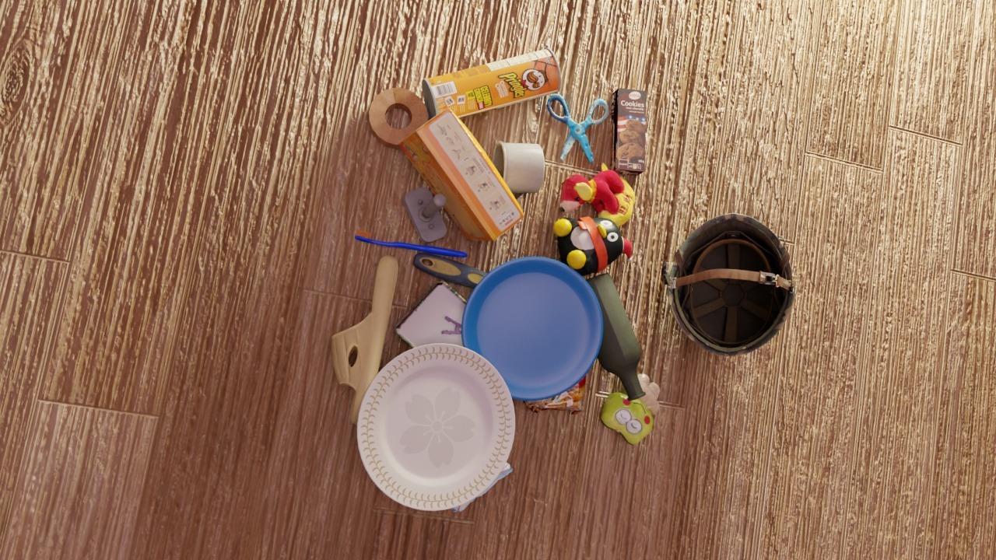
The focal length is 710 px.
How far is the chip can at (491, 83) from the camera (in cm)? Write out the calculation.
Edges: (424, 102), (559, 67)
Actual span across the line of sight ≈ 22.7 cm
Span in the image = √((559 − 424)² + (102 − 67)²) = 139 px
Depth = focal length × actual span ÷ span in the image = 710 × 22.7 ÷ 139 = 115.9 cm
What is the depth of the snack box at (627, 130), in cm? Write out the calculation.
Edges: (629, 88), (629, 172)
Actual span across the line of sight ≈ 14.5 cm
Span in the image = 172 − 88 = 84 px
Depth = focal length × actual span ÷ span in the image = 710 × 14.5 ÷ 84 = 122.6 cm
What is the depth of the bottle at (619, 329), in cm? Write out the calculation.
Edges: (612, 279), (629, 400)
Actual span across the line of sight ≈ 20.0 cm
Span in the image = √((629 − 612)² + (400 − 279)²) = 122 px
Depth = focal length × actual span ÷ span in the image = 710 × 20.0 ÷ 122 = 116.4 cm
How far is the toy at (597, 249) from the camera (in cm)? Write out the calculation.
Edges: (557, 246), (632, 246)
Actual span across the line of sight ≈ 12.2 cm
Span in the image = 632 − 557 = 75 px
Depth = focal length × actual span ÷ span in the image = 710 × 12.2 ÷ 75 = 115.5 cm
